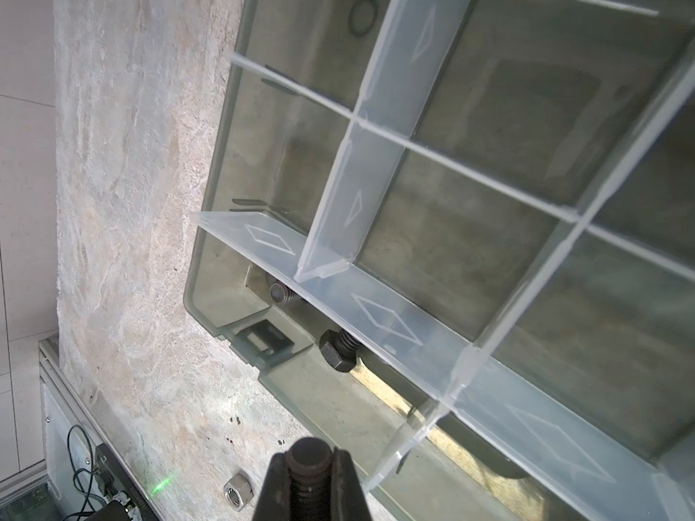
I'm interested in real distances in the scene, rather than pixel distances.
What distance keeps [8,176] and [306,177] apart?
1.542 feet

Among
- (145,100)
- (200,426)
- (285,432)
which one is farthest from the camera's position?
(200,426)

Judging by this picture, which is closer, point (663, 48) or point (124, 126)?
point (663, 48)

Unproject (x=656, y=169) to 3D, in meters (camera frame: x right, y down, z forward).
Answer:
(0.102, -0.028, 0.123)

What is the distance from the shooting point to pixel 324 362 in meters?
0.20

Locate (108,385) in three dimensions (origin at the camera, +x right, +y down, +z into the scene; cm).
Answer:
(-30.9, 15.1, 37.4)

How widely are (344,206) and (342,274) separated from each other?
3.8 centimetres

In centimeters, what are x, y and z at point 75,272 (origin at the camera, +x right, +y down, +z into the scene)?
(-34.6, 1.4, 37.4)

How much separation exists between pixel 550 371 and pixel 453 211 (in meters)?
0.08

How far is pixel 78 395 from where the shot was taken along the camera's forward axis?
432mm

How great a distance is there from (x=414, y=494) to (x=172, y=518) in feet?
1.16

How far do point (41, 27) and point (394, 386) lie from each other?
0.55m

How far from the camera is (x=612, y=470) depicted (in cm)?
11.6

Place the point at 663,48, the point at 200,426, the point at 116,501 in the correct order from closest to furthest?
the point at 663,48
the point at 200,426
the point at 116,501

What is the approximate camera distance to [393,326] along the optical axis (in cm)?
13.9

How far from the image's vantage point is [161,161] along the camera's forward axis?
258 millimetres

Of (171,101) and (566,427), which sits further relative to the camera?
(171,101)

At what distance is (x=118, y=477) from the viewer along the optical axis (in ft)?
1.22

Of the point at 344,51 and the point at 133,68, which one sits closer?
the point at 344,51

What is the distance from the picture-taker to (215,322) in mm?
188

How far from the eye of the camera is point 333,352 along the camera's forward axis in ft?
0.57

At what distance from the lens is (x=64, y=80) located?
12.45 inches

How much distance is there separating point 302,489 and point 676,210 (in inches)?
5.73
